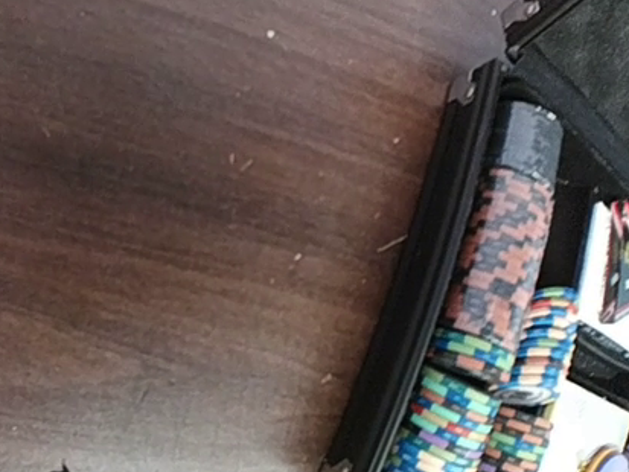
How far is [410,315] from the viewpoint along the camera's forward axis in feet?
0.620

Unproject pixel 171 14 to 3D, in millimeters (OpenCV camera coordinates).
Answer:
(-53, -85, 178)

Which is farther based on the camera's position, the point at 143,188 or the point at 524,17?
the point at 524,17

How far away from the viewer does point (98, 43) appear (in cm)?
16.5

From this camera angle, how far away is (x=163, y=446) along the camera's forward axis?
0.547 ft

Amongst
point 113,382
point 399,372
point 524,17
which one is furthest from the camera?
point 524,17

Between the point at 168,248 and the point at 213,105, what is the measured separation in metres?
0.056

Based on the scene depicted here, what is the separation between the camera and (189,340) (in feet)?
0.571

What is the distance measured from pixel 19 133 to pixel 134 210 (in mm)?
49

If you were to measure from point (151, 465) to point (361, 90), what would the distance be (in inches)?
6.77

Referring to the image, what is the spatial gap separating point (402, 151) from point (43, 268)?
6.06 inches

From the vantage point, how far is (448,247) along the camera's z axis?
188 millimetres

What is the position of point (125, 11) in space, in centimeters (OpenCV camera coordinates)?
(-6.9, -8.5, 17.0)

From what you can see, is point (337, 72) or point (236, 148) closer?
point (236, 148)

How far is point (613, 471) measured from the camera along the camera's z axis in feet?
0.782

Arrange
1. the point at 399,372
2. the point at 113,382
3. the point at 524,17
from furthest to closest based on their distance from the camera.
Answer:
the point at 524,17, the point at 399,372, the point at 113,382

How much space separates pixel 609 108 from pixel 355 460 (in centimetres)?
21.2

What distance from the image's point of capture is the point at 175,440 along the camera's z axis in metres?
0.169

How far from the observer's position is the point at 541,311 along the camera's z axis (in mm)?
209

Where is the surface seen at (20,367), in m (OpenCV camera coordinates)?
(-0.097, 0.044, 0.146)

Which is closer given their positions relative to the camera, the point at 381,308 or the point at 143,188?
the point at 143,188

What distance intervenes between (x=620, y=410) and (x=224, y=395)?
0.751 feet

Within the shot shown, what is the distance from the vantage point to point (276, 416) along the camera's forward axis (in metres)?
0.187
